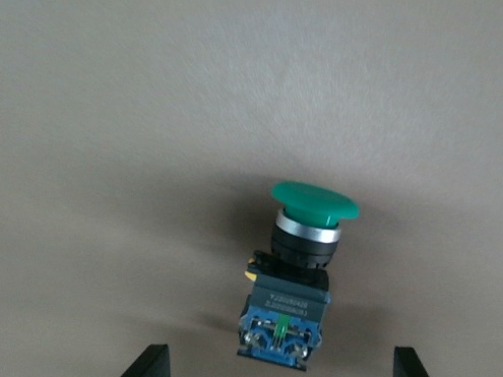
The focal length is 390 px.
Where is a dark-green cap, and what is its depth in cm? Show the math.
Location: (312, 205)
Edge pixels: (273, 194), (355, 218)
Apparent span = √((355 - 273)² + (218 - 194)²) = 85 px
Actual span ≈ 3.6 cm
Distance from the camera = focal length · actual span / apparent span = 390 · 3.6 / 85 = 16.5 cm
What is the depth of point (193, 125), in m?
0.183
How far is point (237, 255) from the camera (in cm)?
19.4
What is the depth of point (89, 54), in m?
0.177
